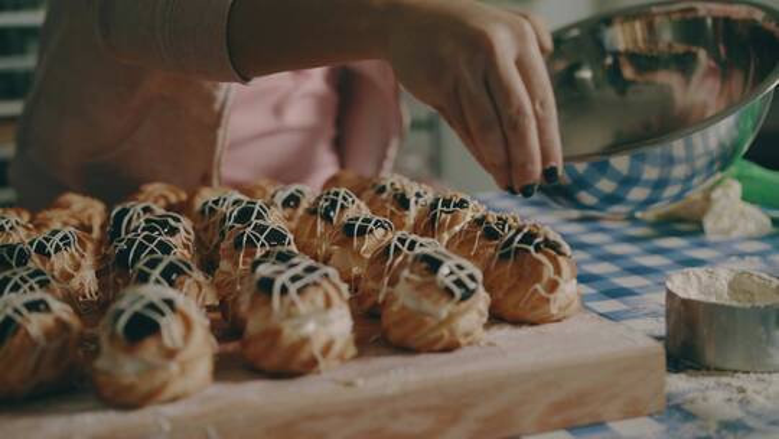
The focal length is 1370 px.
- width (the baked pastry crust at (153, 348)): 5.2cm
